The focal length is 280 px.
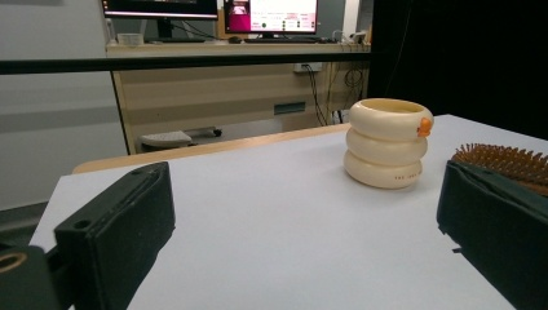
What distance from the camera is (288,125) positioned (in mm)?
1886

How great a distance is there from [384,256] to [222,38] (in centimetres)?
177.9

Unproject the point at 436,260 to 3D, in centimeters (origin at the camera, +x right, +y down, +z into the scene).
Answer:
(14.4, 9.4, 24.8)

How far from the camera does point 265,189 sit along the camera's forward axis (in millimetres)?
359

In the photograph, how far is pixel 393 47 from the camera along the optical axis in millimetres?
1451

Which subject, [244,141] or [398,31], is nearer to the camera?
[244,141]

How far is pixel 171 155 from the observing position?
0.501m

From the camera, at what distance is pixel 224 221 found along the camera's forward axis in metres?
0.296

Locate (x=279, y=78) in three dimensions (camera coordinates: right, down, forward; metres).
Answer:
(0.029, -0.442, 1.610)

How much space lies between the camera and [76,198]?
0.331 metres

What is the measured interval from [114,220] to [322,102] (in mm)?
1804

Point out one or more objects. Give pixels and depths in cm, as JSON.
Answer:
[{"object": "cup", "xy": [388, 141], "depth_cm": 33.3}]

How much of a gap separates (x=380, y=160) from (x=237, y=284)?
0.221 meters

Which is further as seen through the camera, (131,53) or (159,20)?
(159,20)

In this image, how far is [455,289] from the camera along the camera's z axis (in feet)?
0.717

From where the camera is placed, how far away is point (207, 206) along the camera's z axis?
0.322 meters

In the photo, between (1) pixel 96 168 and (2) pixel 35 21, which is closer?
(1) pixel 96 168

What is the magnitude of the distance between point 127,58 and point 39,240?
0.873 m
